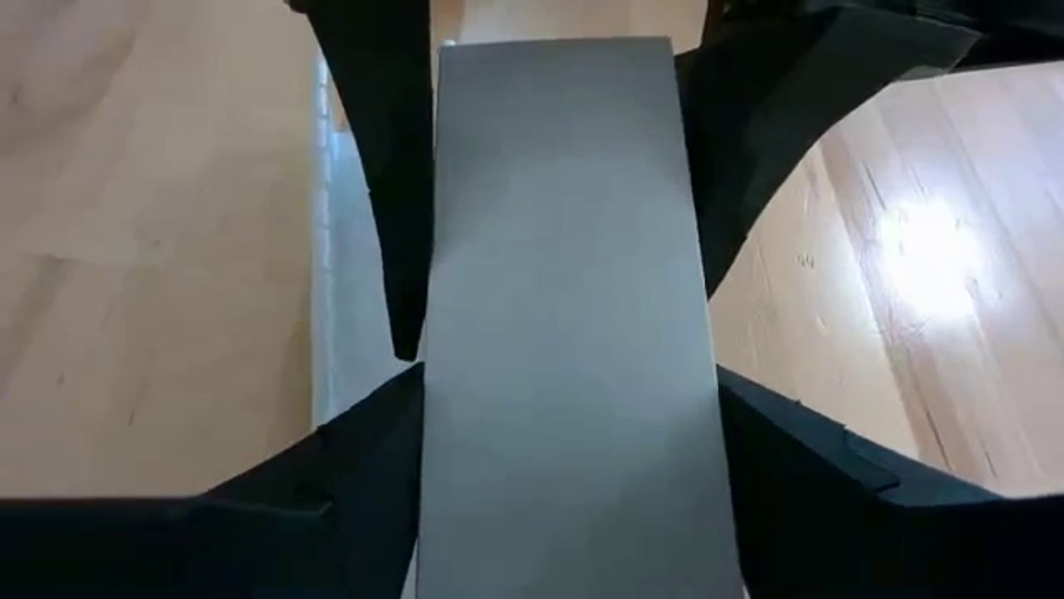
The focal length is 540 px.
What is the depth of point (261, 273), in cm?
18.5
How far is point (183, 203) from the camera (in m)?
0.191
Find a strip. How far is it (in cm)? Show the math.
Pixel: (566, 283)
Edges: (426, 317), (707, 317)
Size in the image = 707 - 426 = 281 px
Real size ≈ 4.7 cm
Distance from the camera = focal length × real size / size in the image = 540 × 4.7 / 281 = 9.0 cm
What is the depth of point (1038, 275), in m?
0.259
